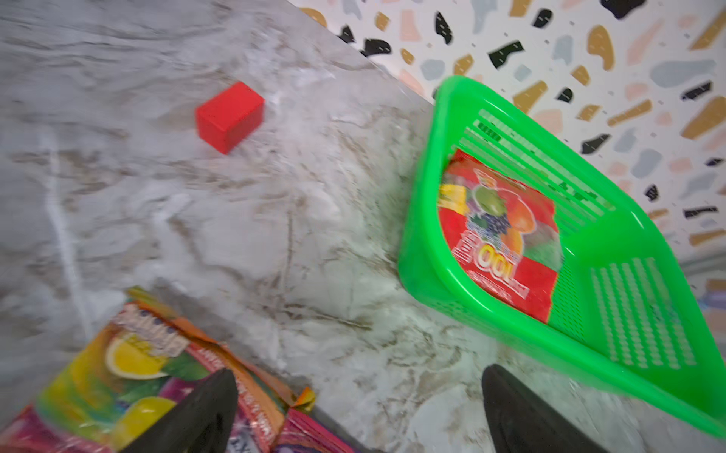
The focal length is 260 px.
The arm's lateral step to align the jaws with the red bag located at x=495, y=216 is 13 centimetres to the right.
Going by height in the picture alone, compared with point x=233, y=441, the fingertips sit higher.
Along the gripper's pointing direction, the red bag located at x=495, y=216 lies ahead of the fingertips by 17 centimetres.
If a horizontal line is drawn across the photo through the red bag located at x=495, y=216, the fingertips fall below it.
